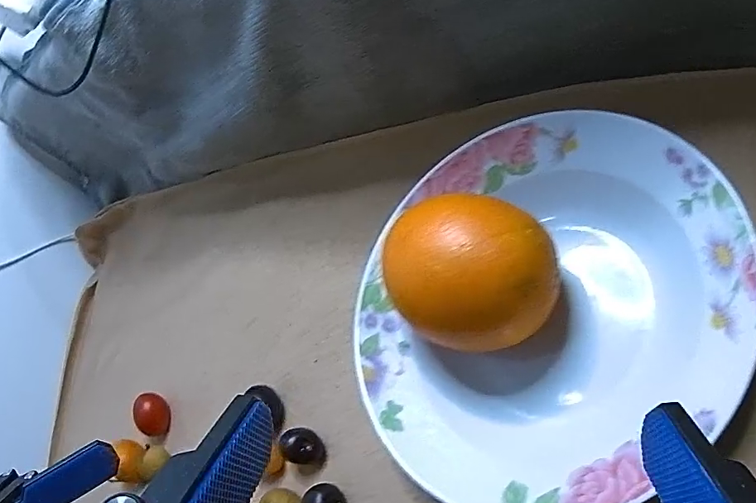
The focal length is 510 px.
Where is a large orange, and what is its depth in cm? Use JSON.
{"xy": [470, 272], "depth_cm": 18.6}
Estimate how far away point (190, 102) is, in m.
0.282
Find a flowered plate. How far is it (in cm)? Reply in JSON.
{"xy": [525, 437], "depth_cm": 20.5}
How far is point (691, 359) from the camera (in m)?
0.175
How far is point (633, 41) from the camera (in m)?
0.209
